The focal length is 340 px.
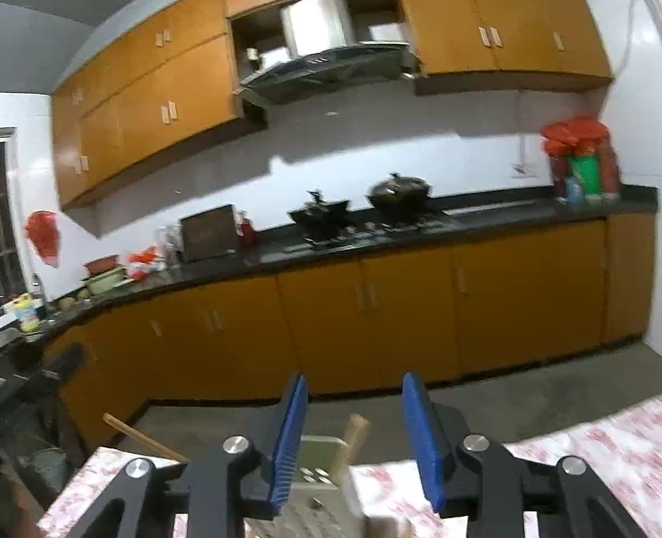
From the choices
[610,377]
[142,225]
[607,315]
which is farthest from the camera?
[142,225]

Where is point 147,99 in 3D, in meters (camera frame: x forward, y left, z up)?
(1.560, 1.075, 1.003)

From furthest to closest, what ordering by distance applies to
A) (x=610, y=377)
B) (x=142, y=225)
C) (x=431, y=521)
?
(x=142, y=225)
(x=610, y=377)
(x=431, y=521)

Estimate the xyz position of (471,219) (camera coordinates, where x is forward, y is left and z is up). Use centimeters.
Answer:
(146.0, -65.2, 24.4)

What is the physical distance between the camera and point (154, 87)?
1.53 m

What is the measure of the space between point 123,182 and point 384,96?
1.80 m

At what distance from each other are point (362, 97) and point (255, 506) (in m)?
2.00

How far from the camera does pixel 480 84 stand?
1484 mm

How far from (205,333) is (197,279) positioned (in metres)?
0.28

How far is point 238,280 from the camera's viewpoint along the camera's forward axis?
1.50 m

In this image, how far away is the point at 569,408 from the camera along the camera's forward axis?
105.5 centimetres

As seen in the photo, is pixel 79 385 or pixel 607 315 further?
pixel 79 385

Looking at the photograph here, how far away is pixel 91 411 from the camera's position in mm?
1371

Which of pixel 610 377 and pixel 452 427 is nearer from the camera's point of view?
pixel 452 427

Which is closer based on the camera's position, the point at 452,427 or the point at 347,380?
the point at 452,427

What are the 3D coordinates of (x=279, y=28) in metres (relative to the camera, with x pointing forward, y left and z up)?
(1.627, 0.339, 1.466)

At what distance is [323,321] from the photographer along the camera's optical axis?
1.49m

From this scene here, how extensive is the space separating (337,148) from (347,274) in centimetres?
83.7

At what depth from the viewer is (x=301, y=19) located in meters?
1.40

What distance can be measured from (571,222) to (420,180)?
0.74 metres

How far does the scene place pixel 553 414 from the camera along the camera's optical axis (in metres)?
1.06

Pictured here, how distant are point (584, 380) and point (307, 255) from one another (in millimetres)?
1433

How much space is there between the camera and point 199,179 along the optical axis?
202.6 centimetres
